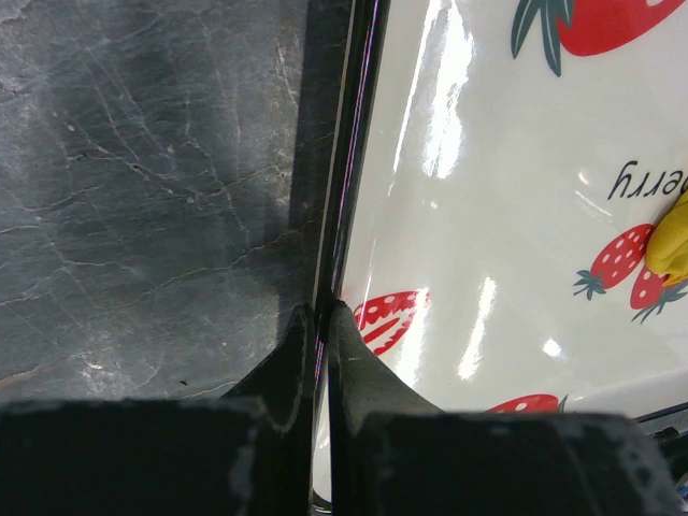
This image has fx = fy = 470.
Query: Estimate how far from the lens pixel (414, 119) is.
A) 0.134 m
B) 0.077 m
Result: A) 0.134 m
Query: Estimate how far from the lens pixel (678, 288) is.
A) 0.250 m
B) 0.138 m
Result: A) 0.250 m
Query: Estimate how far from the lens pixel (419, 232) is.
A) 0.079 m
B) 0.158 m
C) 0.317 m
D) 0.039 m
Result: B) 0.158 m
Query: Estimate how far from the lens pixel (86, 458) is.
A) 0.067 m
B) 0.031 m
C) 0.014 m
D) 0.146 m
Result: B) 0.031 m
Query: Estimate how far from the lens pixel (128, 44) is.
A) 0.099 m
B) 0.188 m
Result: A) 0.099 m
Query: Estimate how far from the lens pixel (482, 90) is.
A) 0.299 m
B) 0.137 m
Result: B) 0.137 m
